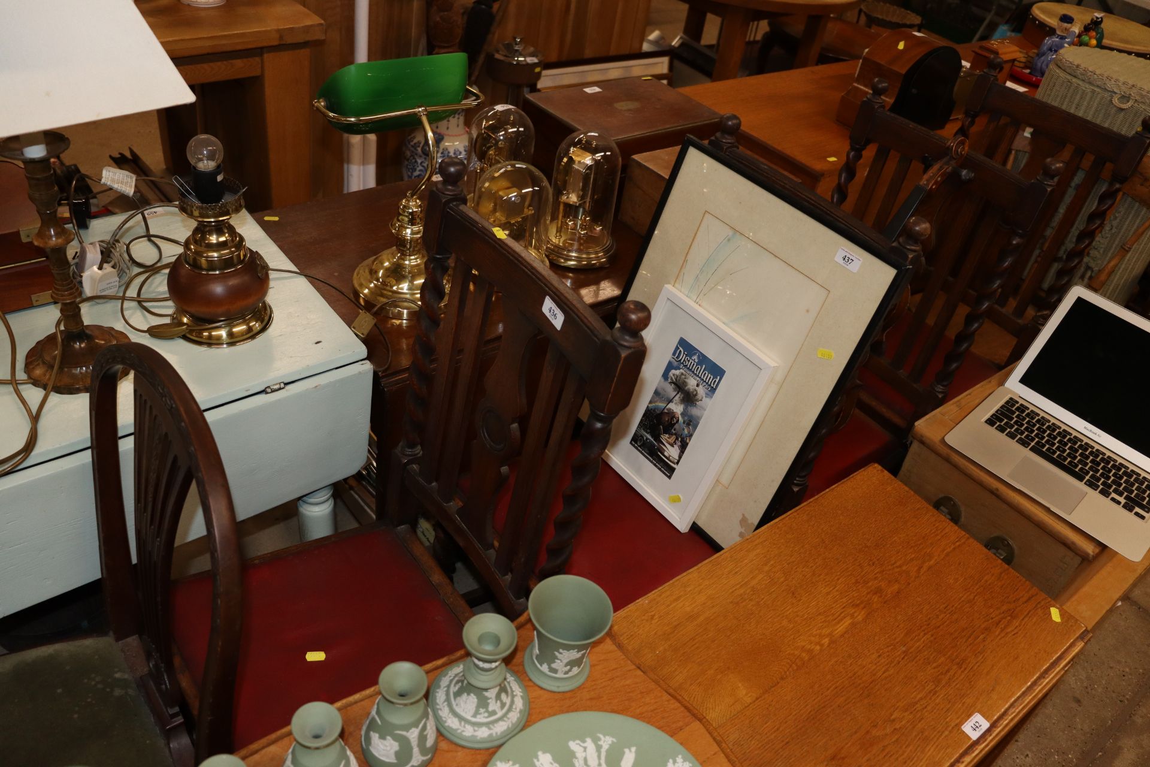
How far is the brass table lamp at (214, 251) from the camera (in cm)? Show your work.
Edge pixels: (209, 134), (222, 346)
Real size ≈ 31.7 cm
Size in pixels = √((222 - 209)² + (346 - 134)²) = 212 px
Focal length ≈ 890 px
Depth = focal length · real size / size in pixels = 890 · 31.7 / 212 = 133.1 cm
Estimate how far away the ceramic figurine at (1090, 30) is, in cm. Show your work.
Edge pixels: (1097, 12), (1097, 48)
Real size ≈ 11.1 cm
Size in pixels = 48 - 12 = 36 px
Depth = focal length · real size / size in pixels = 890 · 11.1 / 36 = 274.4 cm
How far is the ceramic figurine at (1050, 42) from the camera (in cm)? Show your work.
Edge pixels: (1073, 17), (1034, 76)
Real size ≈ 21.9 cm
Size in pixels = √((1073 - 1034)² + (76 - 17)²) = 71 px
Depth = focal length · real size / size in pixels = 890 · 21.9 / 71 = 274.5 cm
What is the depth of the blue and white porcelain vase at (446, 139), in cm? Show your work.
Edge pixels: (401, 159), (469, 134)
Real size ≈ 20.5 cm
Size in pixels = √((469 - 401)² + (159 - 134)²) = 72 px
Depth = focal length · real size / size in pixels = 890 · 20.5 / 72 = 253.4 cm
